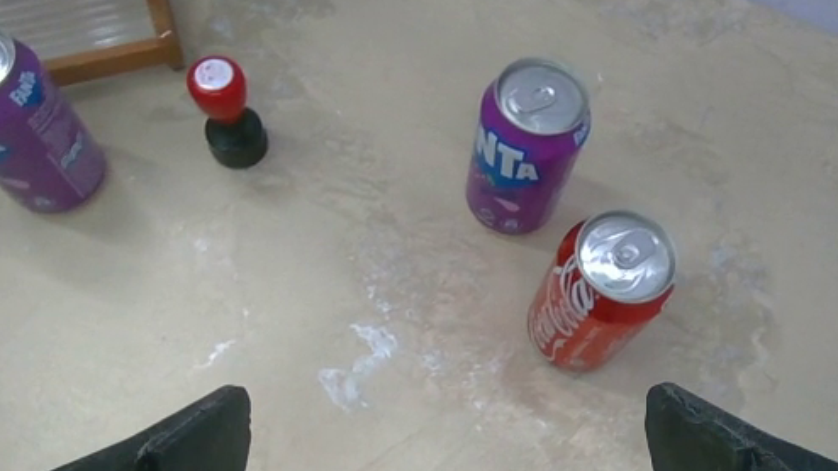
How wide is the red aluminium cola can at column 608, row 282 from the gripper's point of view, in centimeters? -> 6.0
Distance of the red aluminium cola can at column 608, row 282 from the lens, in centimeters? -> 33.7
